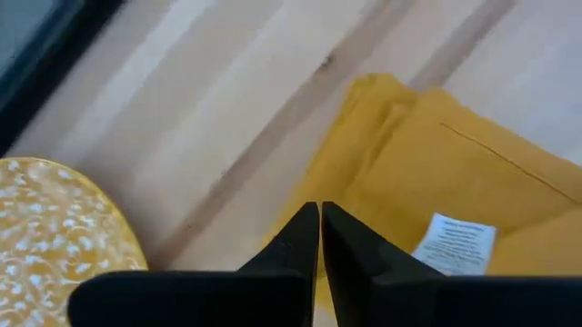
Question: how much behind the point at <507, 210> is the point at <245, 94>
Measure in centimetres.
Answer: 4.5

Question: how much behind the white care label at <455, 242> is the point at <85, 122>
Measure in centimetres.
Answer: 7.1

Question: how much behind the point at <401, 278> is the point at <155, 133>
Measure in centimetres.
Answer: 14.0

